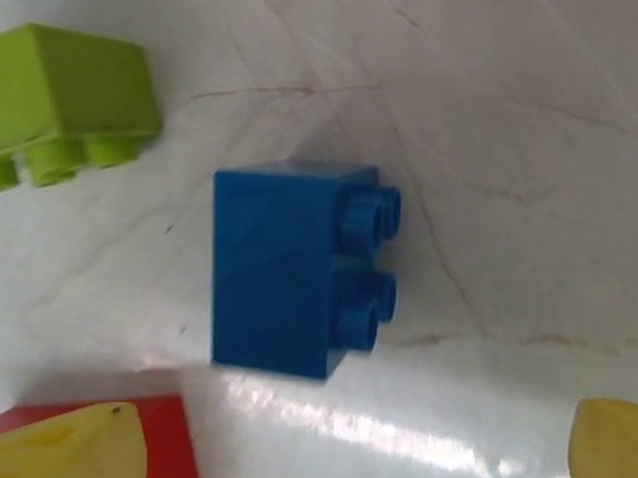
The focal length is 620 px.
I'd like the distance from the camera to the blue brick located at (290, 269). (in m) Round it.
The scene depth at the blue brick located at (290, 269) is 0.09 m.
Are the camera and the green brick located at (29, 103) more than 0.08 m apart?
yes
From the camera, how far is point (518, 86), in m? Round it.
Relative to the camera, point (518, 86) sits at a depth of 0.11 m.
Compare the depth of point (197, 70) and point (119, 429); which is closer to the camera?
Between point (197, 70) and point (119, 429), the one more in the foreground is point (119, 429).
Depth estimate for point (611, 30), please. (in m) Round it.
The image puts point (611, 30) at a depth of 0.10 m.
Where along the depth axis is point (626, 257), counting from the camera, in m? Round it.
Point (626, 257) has a depth from the camera of 0.11 m.
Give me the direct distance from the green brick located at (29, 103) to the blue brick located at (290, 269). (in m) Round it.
The Euclidean distance from the green brick located at (29, 103) to the blue brick located at (290, 269) measures 0.05 m.
